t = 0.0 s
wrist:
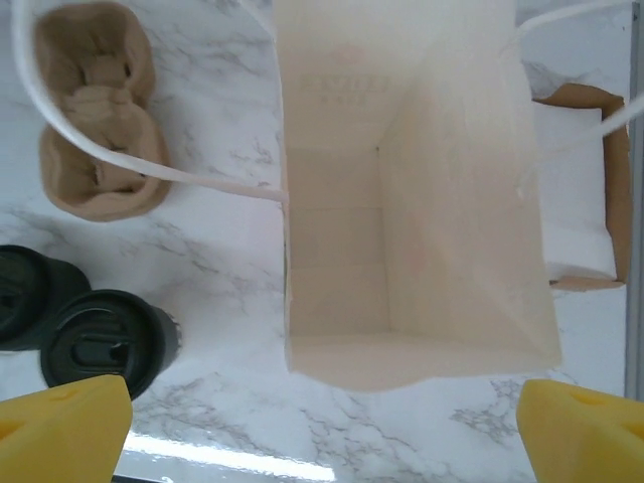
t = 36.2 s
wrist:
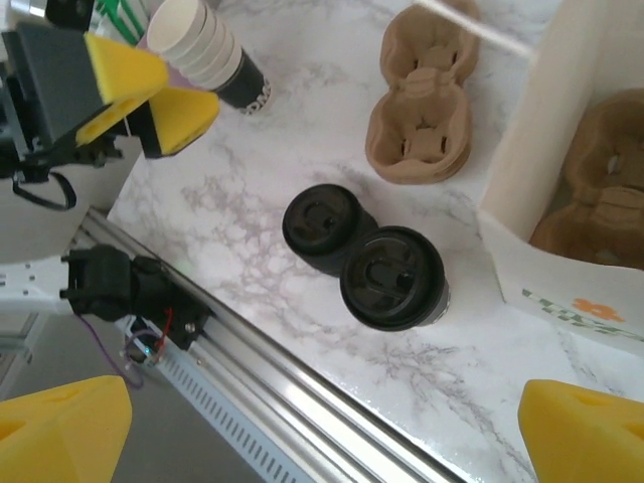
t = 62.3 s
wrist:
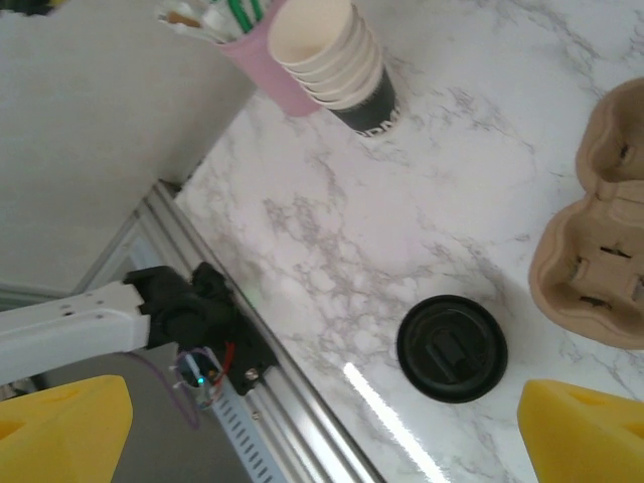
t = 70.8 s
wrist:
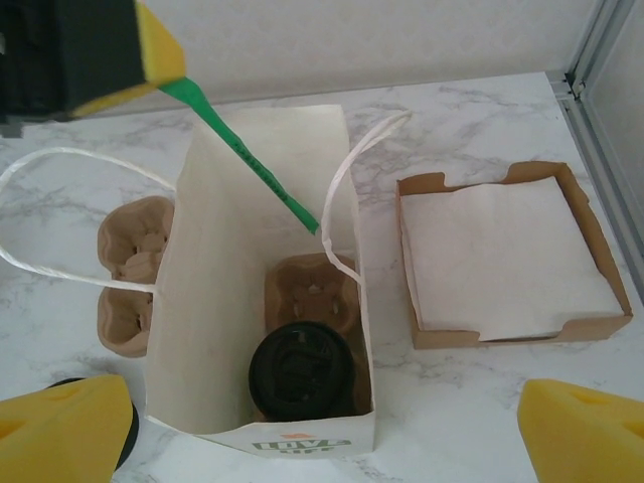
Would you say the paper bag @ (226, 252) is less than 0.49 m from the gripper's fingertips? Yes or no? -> yes
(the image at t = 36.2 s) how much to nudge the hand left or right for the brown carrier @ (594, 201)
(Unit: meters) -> right 0.230
